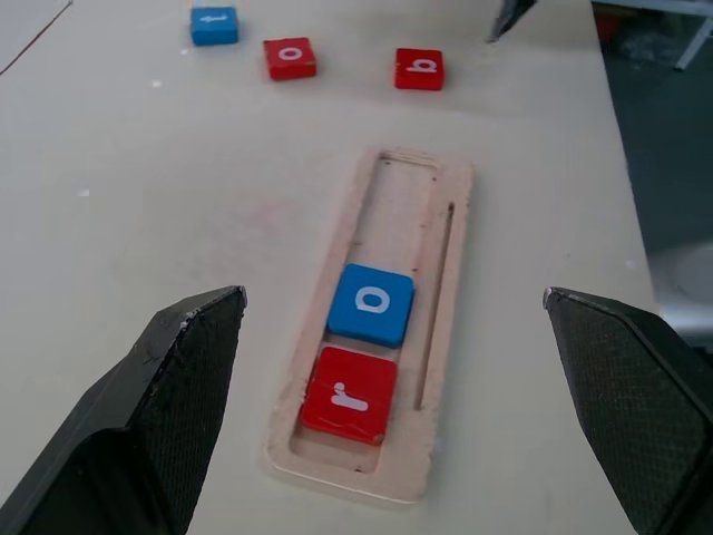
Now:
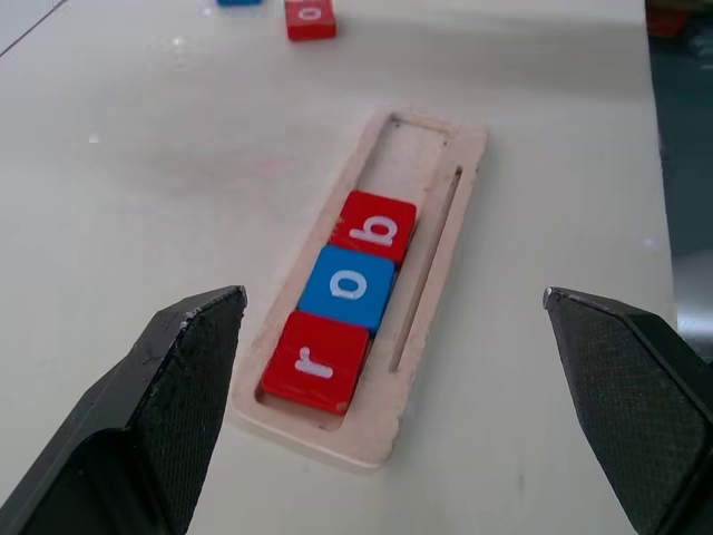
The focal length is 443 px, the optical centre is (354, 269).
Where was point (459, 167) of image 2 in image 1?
[451, 203]
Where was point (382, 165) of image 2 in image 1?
[379, 204]
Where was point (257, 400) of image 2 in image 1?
[293, 452]
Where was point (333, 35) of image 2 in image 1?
[313, 74]
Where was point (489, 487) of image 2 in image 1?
[518, 510]
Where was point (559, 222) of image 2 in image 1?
[548, 249]
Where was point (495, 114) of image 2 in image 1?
[476, 146]
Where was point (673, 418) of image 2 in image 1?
on the gripper
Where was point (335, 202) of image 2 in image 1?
[340, 244]
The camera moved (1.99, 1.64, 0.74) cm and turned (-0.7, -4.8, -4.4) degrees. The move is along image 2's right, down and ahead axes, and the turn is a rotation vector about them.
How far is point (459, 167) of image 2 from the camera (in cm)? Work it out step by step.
Same point in image 1: (451, 203)
Lens distortion: small
With the camera's turn undone = (451, 203) rotated by (0.7, 4.8, 4.4) degrees = (496, 205)
Parallax in y = 205 - 167 = 38 px
Pixels from centre = 205 - 269 = -64 px
Depth = (focal length × move down - pixels from centre × move ahead) / parallax = (443 × 1.64 - (-64) × 0.74) / 38 = (726.52 - (-47.36)) / 38 = 773.88 / 38 = 20.4 cm
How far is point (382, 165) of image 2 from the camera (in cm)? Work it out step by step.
Same point in image 1: (379, 204)
Lens distortion: small
With the camera's turn undone = (379, 204) rotated by (0.7, 4.8, 4.4) degrees = (422, 201)
Parallax in x = 422 - 382 = 40 px
Pixels from centre = 422 - 354 = 68 px
Depth = (focal length × move right - pixels from centre × move ahead) / parallax = (443 × 1.99 - 68 × 0.74) / 40 = (881.57 - 50.32) / 40 = 831.25 / 40 = 20.8 cm
